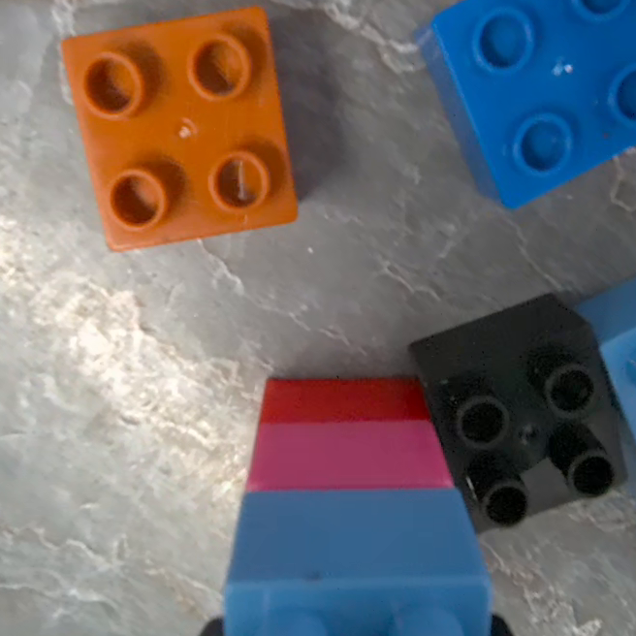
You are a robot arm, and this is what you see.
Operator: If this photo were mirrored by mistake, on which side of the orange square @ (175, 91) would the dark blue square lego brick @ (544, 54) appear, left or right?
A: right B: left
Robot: B
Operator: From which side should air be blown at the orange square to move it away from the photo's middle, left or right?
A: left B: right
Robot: B
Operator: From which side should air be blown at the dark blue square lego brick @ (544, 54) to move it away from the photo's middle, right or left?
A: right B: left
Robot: B
